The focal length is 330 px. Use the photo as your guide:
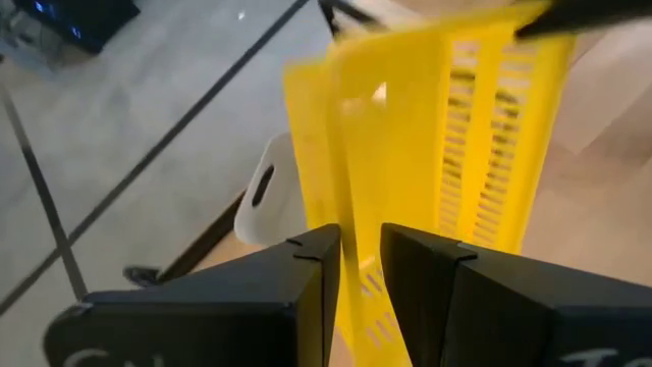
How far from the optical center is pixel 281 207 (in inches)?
17.83

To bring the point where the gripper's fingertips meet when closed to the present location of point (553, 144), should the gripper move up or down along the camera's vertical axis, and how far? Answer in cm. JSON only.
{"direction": "up", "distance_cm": 6.9}

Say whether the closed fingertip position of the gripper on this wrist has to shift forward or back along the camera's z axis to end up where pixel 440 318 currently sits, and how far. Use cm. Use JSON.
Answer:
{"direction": "back", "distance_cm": 4.2}

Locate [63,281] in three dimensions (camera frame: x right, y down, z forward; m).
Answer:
(-1.229, 0.439, 1.512)

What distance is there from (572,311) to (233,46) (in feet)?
6.707

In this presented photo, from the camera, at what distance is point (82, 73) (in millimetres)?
2203

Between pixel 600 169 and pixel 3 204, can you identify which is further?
pixel 3 204

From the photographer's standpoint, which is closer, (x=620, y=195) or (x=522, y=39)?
(x=522, y=39)

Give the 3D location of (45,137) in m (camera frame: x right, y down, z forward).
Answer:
(-1.795, -0.317, 2.065)

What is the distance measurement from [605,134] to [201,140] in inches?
60.62

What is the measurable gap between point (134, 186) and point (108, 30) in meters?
1.429

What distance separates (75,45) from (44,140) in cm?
74.3

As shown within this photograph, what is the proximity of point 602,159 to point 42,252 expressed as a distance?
7.241 feet

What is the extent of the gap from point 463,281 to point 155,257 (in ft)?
5.112

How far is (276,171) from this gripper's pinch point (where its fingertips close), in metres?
0.340

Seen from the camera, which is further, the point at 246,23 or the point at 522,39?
the point at 246,23

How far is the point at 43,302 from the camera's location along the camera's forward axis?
1505mm

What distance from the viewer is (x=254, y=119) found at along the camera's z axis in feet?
5.031

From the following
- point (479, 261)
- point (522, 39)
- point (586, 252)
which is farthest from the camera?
point (586, 252)

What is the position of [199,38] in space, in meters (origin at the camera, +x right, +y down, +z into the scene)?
(-0.775, -0.892, 1.961)

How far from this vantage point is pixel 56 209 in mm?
1763

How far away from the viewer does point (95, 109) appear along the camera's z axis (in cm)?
200.9

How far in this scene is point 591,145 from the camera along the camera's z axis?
1.193 feet

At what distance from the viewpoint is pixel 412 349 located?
0.084m

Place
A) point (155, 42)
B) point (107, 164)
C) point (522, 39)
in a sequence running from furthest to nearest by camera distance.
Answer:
1. point (155, 42)
2. point (107, 164)
3. point (522, 39)

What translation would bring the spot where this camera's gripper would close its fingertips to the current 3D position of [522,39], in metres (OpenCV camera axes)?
(0.070, -0.081, 0.026)

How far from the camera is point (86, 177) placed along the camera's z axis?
1.784 meters
